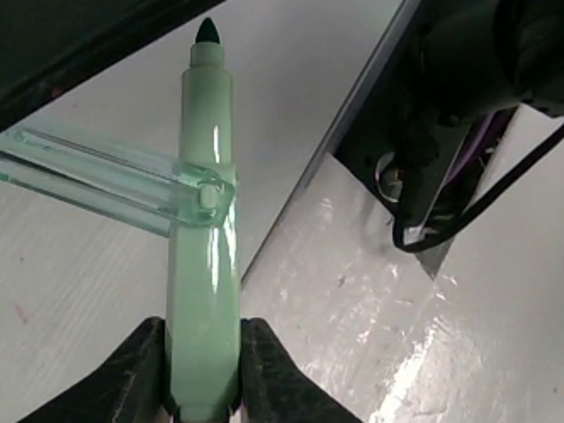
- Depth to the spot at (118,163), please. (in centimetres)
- roughly 12 centimetres
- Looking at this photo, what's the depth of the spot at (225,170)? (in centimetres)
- roughly 13 centimetres
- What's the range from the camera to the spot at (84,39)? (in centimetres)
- roughly 10 centimetres
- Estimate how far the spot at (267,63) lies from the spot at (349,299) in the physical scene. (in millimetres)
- roughly 136 millimetres
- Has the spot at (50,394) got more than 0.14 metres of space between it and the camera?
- yep
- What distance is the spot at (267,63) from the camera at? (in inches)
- roughly 14 inches
